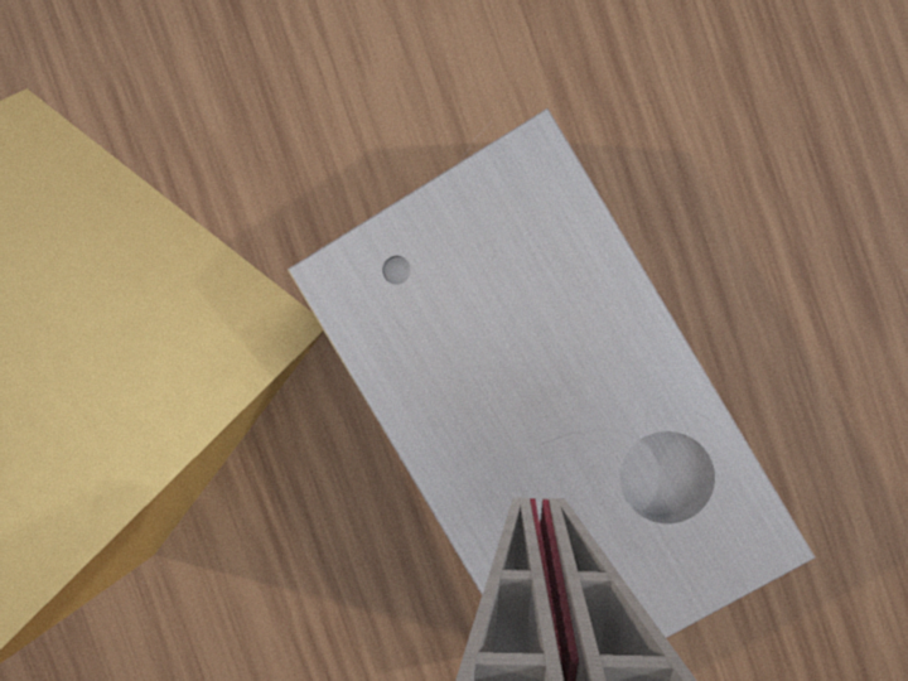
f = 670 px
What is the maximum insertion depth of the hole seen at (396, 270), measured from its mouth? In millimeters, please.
5
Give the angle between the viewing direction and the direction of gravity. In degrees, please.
5
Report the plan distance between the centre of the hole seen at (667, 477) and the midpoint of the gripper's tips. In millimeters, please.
39
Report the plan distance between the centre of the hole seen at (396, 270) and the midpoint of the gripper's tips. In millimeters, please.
58
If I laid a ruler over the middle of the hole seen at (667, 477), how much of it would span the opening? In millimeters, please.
25
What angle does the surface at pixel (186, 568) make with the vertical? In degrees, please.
90
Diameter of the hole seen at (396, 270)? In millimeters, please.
8
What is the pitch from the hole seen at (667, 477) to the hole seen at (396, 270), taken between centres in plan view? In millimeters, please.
90
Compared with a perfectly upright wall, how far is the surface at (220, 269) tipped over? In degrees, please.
49
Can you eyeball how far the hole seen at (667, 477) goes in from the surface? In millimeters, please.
8
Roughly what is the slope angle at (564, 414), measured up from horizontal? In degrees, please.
0
